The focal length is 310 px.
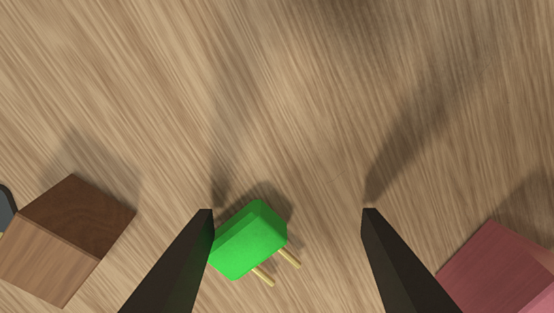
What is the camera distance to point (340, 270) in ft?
0.59

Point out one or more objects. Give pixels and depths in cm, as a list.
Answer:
- charger (250, 242): 15.2 cm
- block (61, 239): 12.6 cm

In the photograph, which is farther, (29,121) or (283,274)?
(283,274)

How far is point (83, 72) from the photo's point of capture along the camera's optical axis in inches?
5.38

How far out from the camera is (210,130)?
0.15 metres

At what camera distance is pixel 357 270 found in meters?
0.18

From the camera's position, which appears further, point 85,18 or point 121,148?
point 121,148

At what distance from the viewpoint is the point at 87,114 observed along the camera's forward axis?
14.4cm

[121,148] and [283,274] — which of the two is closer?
[121,148]

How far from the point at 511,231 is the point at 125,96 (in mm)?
207

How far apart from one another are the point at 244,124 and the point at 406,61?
77 millimetres

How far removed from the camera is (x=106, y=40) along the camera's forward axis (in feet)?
0.43

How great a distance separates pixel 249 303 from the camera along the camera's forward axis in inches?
7.47

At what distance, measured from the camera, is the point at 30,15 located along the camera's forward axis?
128 mm

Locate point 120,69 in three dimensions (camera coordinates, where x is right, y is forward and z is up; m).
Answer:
(-0.069, 0.136, 0.038)

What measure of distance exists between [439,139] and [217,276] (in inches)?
5.58

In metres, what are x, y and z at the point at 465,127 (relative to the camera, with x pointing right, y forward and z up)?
(0.089, 0.147, 0.014)

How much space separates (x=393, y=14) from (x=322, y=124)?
5.5 cm
